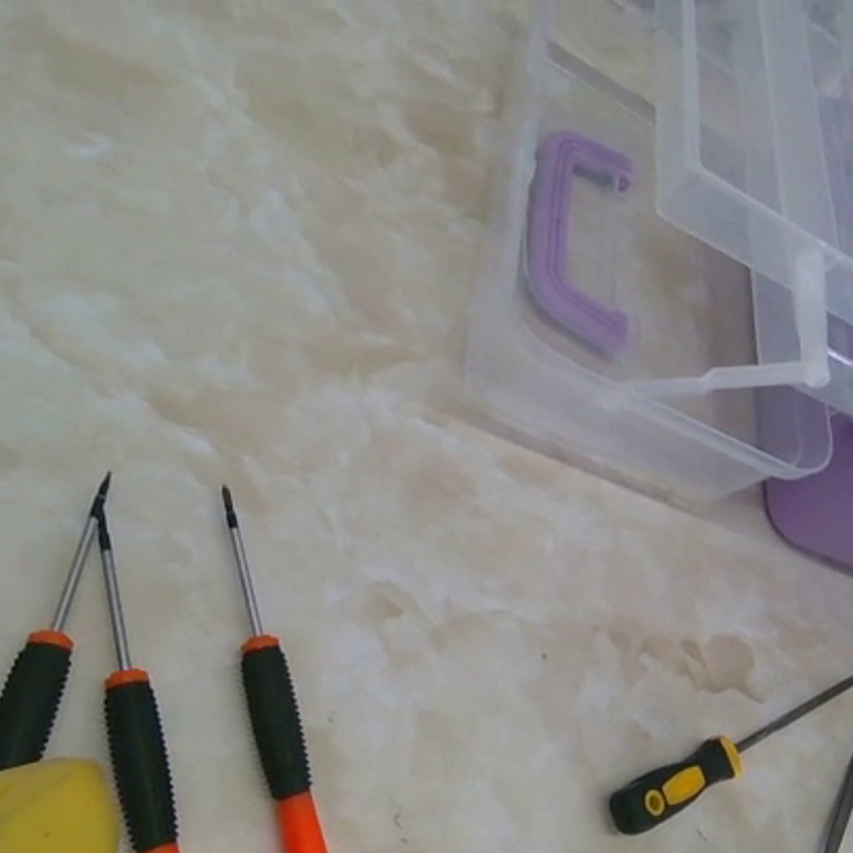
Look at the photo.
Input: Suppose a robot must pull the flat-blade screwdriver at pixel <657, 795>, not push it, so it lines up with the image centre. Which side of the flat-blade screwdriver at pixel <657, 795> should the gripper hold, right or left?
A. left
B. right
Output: A
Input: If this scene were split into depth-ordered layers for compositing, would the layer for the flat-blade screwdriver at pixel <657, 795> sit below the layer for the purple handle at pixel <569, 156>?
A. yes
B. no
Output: B
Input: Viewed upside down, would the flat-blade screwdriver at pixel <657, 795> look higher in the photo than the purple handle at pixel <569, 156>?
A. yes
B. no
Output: A
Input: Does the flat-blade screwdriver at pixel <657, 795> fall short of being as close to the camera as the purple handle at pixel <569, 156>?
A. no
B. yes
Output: A
